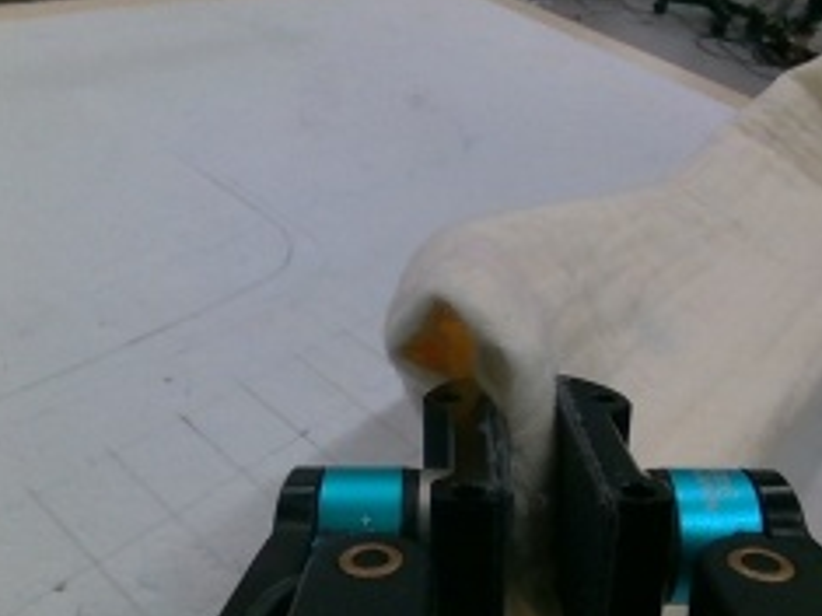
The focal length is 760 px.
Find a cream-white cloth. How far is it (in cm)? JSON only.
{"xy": [683, 292], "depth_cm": 19.8}
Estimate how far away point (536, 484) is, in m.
0.11
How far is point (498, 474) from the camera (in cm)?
8.7
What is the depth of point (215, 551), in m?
0.17
